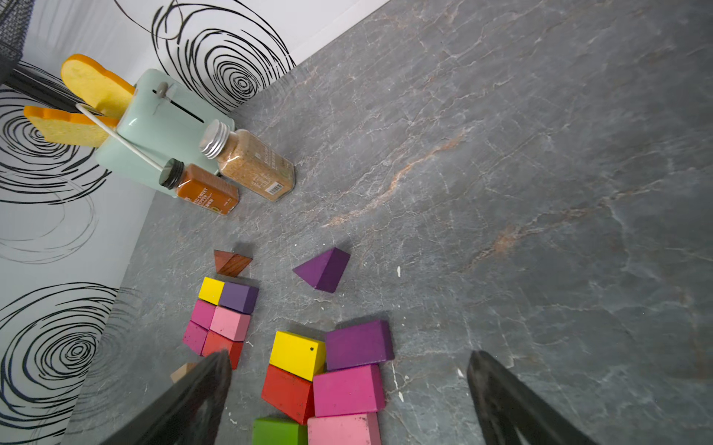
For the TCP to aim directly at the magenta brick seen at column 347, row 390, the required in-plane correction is 0 inches to the left and 5 inches down.
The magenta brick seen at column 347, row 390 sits 8 inches from the camera.
